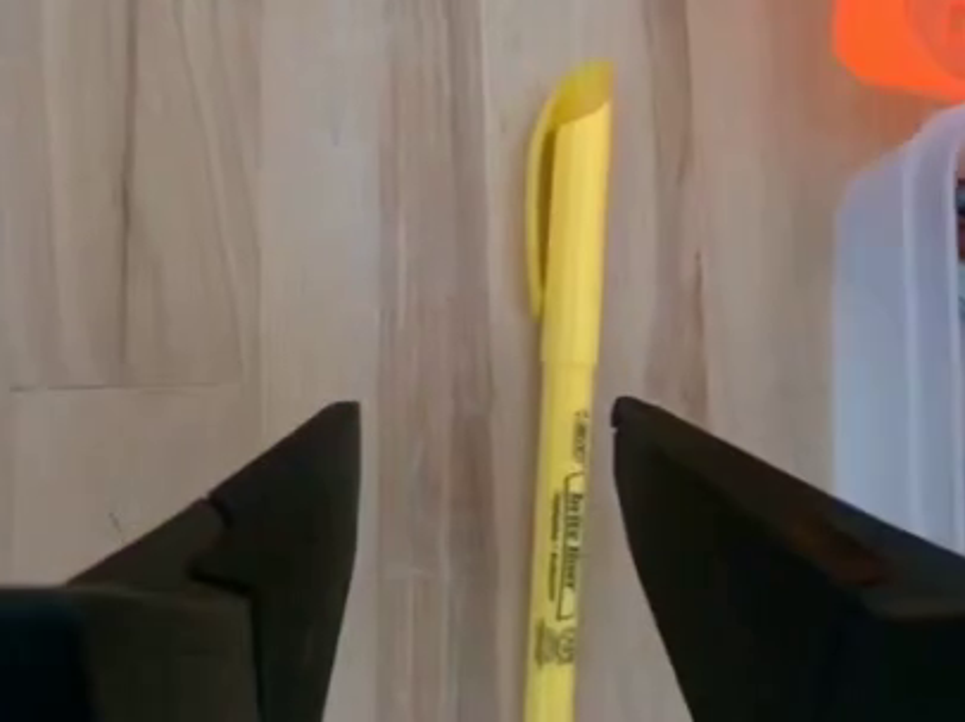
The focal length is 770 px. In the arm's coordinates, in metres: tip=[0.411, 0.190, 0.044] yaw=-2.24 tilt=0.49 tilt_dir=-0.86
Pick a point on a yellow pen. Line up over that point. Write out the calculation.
Yellow pen: at (564, 414)
Where the gripper would land: (447, 419)
Error right in the image ≈ 0.022 m
Error up in the image ≈ 0.001 m
Image right, in the arm's axes = (cos(yaw), sin(yaw)) = (cos(-2.24), sin(-2.24)) = (-0.620, -0.784)
Image up, in the arm's axes = (-sin(yaw), cos(yaw)) = (0.784, -0.620)
Move = error right × image right + error up × image up = 0.022 × (-0.620, -0.784) + 0.001 × (0.784, -0.620) = (-0.013, -0.018) m
New position = tip + move = (0.411, 0.190) + (-0.013, -0.018) = (0.398, 0.172) m
Distance to move = √((-0.013)² + (-0.018)²) = 0.022 m
Lined up before the move (within 0.02 m)? 0.022 ≥ 0.02, so no
